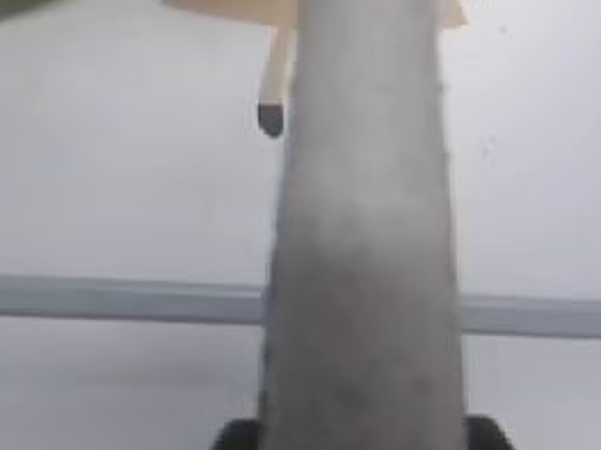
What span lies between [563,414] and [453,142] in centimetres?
6.5

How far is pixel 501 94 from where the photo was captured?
23.1 centimetres

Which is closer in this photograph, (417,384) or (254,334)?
(417,384)

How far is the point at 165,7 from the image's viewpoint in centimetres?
23.1

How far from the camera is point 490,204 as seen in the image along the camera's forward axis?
23.3 centimetres

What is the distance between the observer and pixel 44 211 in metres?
0.235

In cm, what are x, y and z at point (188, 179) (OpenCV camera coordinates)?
(-2.3, -0.9, 23.4)

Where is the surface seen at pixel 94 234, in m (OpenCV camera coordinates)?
(-0.042, 0.002, 0.235)

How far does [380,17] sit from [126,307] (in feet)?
0.470

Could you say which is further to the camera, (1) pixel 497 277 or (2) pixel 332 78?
(1) pixel 497 277

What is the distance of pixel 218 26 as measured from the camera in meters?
0.231

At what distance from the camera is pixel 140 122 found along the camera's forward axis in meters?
0.233

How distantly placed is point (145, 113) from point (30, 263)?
0.039 meters

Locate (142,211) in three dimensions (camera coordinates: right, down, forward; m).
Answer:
(-0.032, -0.003, 0.235)

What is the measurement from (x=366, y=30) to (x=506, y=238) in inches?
5.36

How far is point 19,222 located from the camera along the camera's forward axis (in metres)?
0.235

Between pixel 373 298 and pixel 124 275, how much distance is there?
0.151 meters

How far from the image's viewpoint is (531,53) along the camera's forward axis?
23.1 cm

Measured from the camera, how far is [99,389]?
243 millimetres

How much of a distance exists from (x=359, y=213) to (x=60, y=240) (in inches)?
5.96

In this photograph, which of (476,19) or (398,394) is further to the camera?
(476,19)
